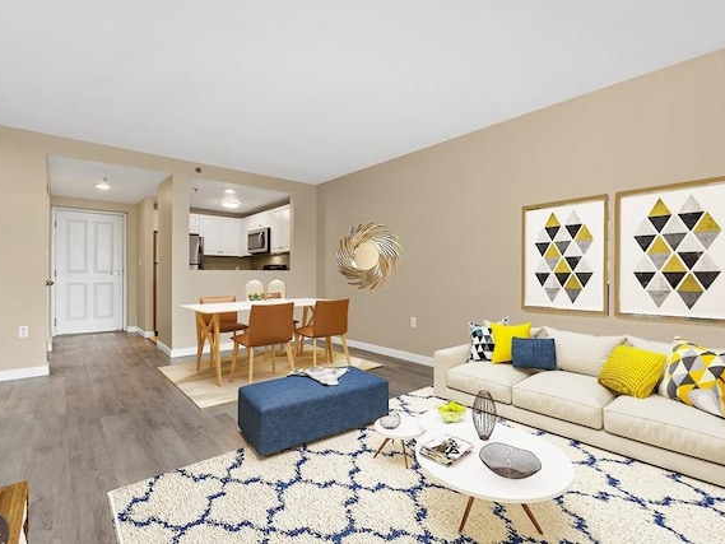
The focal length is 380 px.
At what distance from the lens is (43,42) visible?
252 cm

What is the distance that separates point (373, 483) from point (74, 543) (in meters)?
1.35

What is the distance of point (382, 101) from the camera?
3371 mm

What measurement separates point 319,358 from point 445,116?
3.19 meters

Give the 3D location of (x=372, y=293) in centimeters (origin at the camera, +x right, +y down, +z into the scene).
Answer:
(15, 31, 540)

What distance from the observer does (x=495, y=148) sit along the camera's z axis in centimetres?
390

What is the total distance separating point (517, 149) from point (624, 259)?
142cm

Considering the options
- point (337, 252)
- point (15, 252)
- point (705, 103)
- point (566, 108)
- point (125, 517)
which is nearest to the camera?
point (125, 517)

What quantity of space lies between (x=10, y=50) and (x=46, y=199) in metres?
2.15

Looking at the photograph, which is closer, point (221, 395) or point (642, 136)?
point (642, 136)

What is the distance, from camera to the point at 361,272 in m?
5.59

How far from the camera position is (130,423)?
2.88 m

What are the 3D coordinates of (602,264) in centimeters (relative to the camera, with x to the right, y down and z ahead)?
(200, -6, 315)

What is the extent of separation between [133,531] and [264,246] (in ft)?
18.4

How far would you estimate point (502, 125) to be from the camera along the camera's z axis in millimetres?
3838

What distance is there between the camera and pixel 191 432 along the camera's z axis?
2.72 metres

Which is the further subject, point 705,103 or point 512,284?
point 512,284

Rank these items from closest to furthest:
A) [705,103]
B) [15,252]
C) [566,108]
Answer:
[705,103]
[566,108]
[15,252]

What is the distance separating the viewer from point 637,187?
2.95m

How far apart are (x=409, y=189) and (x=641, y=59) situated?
8.56 ft

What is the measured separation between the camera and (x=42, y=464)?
2.30 metres

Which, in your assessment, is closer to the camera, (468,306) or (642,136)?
(642,136)

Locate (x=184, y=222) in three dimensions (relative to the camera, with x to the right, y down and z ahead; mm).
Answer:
(-2410, -672, 5182)
